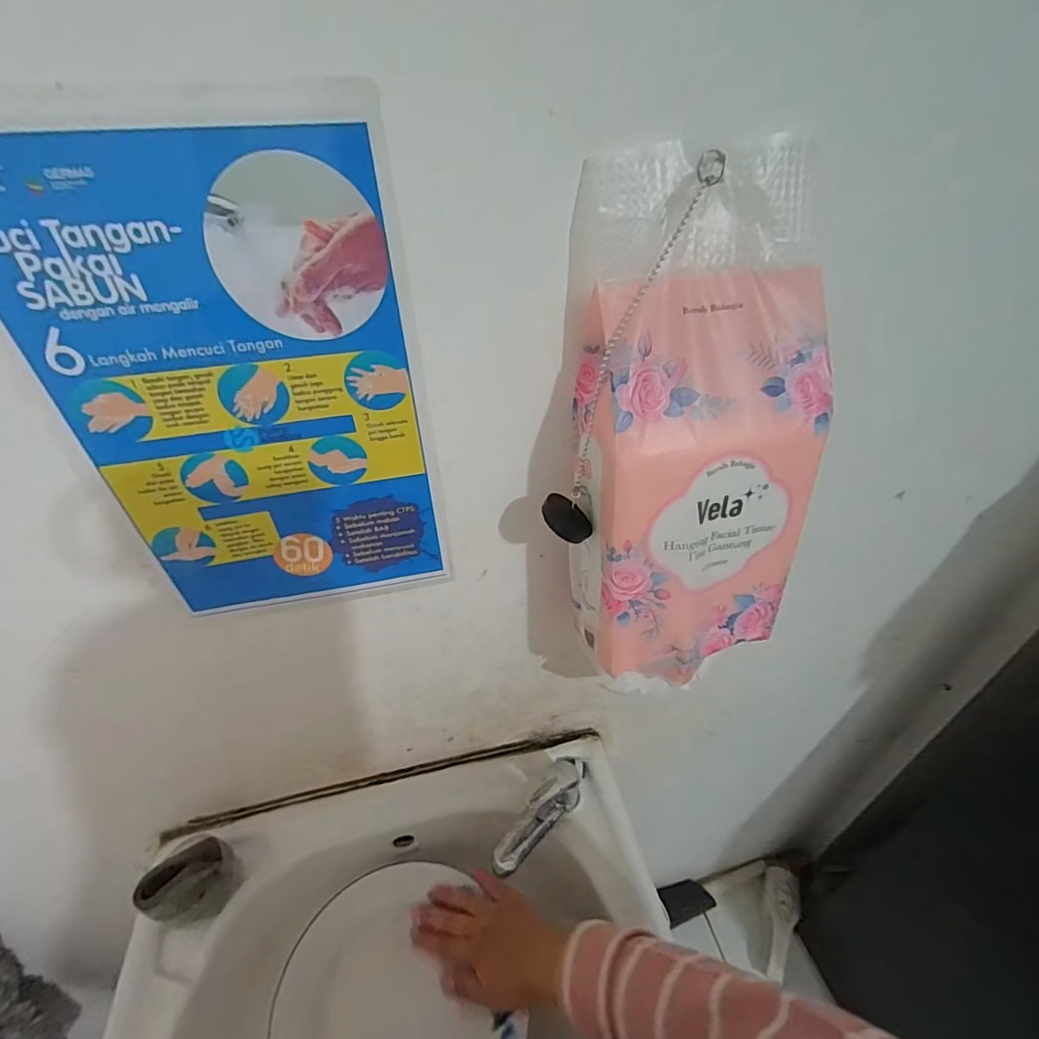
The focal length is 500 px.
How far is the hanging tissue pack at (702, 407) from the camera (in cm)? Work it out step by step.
Edge pixels: (678, 142), (678, 683)
True size ~ 36.2 cm
Apparent size = 683 - 142 = 541 px
Distance = focal length * true size / apparent size = 500 * 36.2 / 541 = 33.5 cm
